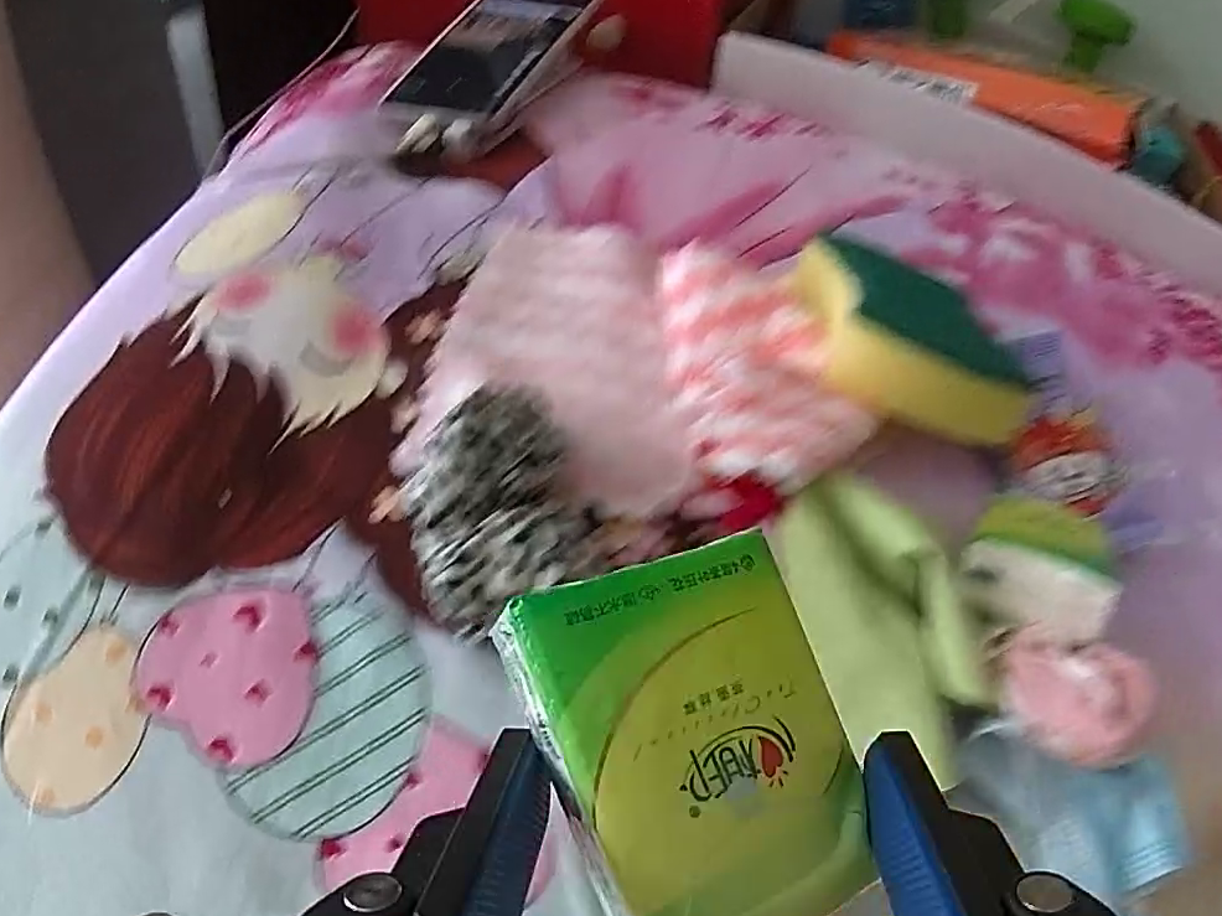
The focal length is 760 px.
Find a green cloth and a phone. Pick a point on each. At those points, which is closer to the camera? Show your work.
Green cloth: pixel (899, 645), depth ≈ 20.1 cm
Phone: pixel (506, 46), depth ≈ 35.5 cm
Depths: 20.1 < 35.5
Answer: green cloth
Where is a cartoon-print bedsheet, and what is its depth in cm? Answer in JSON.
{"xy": [169, 678], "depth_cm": 18.9}
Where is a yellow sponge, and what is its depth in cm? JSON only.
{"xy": [912, 353], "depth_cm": 22.6}
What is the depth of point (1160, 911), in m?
0.200
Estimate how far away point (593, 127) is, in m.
0.376
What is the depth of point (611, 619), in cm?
10.9
